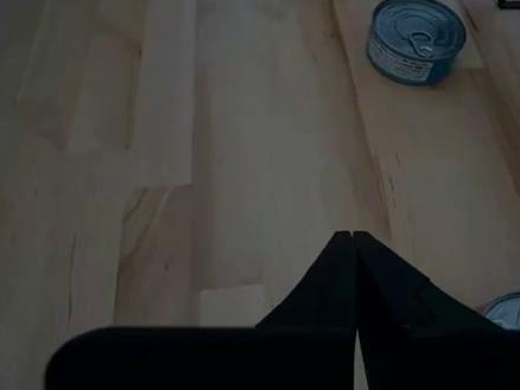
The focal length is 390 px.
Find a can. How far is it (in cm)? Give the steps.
Location: (419, 34)
Edge pixels: (373, 19), (454, 60)
Apparent size = √((454 - 373)² + (60 - 19)²) = 91 px
True size ≈ 8.0 cm
Distance from the camera = focal length × true size / apparent size = 390 × 8.0 / 91 = 34.3 cm
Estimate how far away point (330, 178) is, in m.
0.30
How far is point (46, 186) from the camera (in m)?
0.27
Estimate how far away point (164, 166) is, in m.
0.29
